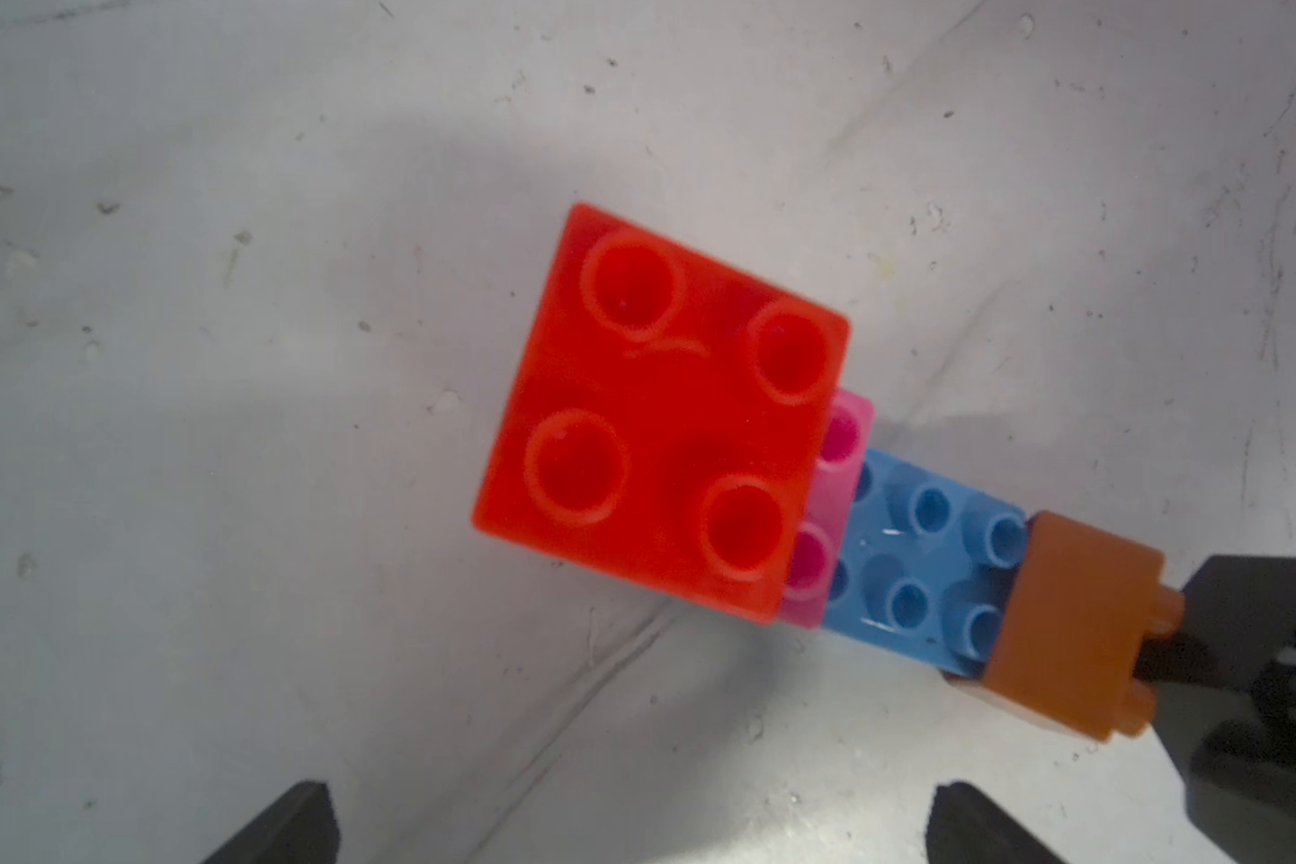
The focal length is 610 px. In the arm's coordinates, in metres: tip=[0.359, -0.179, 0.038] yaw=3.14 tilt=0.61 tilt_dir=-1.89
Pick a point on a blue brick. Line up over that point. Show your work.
Blue brick: at (933, 547)
Where the gripper would land: (617, 773)
Offset right in the picture ≈ 0.053 m
Offset up in the picture ≈ 0.040 m
Picture right, in the arm's axes = (cos(yaw), sin(yaw)) = (cos(3.14), sin(3.14)) = (-1.000, 0.002)
Picture up, in the arm's axes = (-sin(yaw), cos(yaw)) = (-0.002, -1.000)
Move = offset right × picture right + offset up × picture up = 0.053 × (-1.000, 0.002) + 0.040 × (-0.002, -1.000) = (-0.053, -0.040) m
New position = tip + move = (0.359, -0.179) + (-0.053, -0.040) = (0.306, -0.219) m
Distance to move = √((-0.053)² + (-0.040)²) = 0.066 m
Already lined up (within 0.02 m)? 0.066 ≥ 0.02, so no
